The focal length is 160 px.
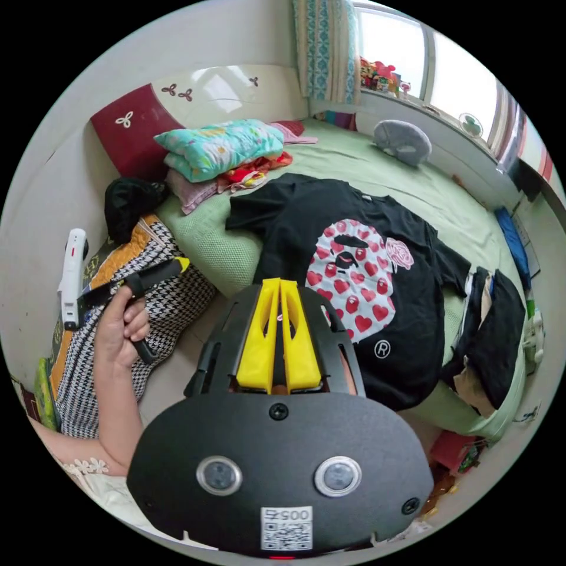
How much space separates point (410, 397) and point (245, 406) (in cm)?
43.0

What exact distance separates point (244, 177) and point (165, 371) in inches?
40.19

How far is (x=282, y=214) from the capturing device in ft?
1.403

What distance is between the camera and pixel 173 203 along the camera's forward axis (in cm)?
52.9

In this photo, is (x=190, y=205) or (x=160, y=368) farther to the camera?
(x=160, y=368)

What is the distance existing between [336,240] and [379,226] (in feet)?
0.527

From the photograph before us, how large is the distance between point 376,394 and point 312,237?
1.328 feet

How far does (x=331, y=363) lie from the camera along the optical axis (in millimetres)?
64

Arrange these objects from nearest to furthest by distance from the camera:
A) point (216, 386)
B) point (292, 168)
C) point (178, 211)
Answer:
point (216, 386) → point (178, 211) → point (292, 168)

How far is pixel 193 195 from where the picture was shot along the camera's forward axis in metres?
0.489

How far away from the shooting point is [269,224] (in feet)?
1.375

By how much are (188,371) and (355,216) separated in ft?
3.230

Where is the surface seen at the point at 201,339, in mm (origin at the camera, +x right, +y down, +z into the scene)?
(-428, 274, 762)

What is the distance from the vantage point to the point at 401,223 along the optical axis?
17.15 inches

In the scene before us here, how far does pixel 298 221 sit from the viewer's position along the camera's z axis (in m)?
0.420

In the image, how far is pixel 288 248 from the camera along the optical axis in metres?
0.398

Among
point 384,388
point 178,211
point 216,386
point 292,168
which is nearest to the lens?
point 216,386

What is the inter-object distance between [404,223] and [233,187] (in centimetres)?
62.7

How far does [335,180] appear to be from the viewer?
1.663 feet

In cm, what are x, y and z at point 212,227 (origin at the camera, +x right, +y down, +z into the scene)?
(-22.8, -18.6, 47.2)

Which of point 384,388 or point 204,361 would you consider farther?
point 384,388

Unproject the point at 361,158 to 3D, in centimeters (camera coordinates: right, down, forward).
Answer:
(42.2, -70.3, 68.6)

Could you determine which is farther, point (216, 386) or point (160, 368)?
point (160, 368)
